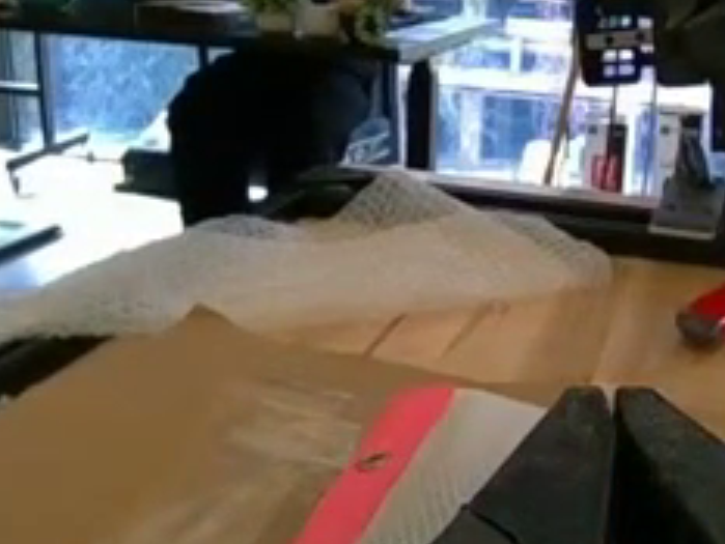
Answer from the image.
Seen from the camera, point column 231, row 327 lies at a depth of 0.57 m.
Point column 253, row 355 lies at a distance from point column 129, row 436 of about 0.09 m.
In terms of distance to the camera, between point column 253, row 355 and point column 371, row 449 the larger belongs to point column 253, row 355.
